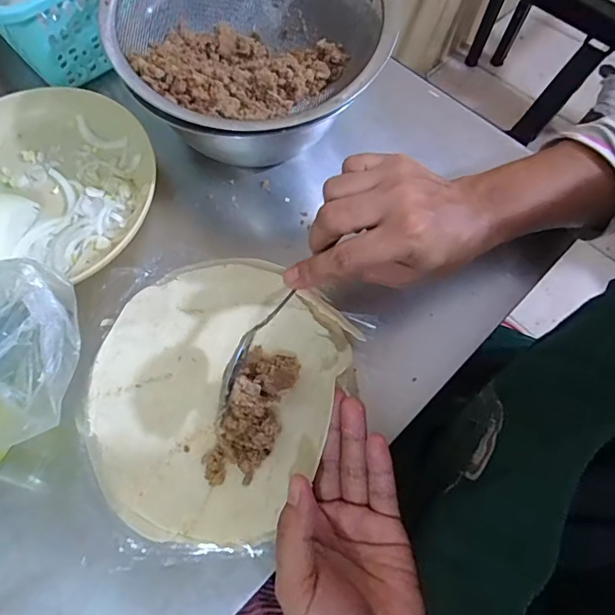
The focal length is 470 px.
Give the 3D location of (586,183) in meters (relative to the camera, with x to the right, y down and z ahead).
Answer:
(0.172, -0.078, 0.297)

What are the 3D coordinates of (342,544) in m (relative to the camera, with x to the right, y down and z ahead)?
(0.018, 0.130, 0.274)

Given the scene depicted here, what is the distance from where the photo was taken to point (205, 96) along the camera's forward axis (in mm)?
315

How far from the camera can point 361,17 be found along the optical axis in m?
0.341

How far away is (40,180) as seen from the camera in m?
0.366

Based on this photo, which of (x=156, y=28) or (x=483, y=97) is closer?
(x=156, y=28)

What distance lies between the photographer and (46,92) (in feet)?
1.227

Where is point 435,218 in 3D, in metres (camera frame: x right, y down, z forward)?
(0.071, -0.050, 0.263)

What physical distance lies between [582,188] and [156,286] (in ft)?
0.954

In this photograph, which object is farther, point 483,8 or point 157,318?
point 483,8

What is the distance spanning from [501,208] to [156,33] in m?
0.286

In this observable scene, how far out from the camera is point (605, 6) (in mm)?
522

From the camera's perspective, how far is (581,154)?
30.7 centimetres

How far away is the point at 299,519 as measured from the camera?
241mm

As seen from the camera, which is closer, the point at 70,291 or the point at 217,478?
the point at 70,291

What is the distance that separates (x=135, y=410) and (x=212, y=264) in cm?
11.5

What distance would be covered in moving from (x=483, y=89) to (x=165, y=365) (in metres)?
1.375

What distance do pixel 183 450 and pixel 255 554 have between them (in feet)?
0.244

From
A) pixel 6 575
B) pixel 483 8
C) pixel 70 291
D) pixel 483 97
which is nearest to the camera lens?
pixel 70 291

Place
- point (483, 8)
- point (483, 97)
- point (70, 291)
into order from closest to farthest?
point (70, 291) → point (483, 8) → point (483, 97)

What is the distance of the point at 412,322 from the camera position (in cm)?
39.1

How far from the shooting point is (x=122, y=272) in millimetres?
347
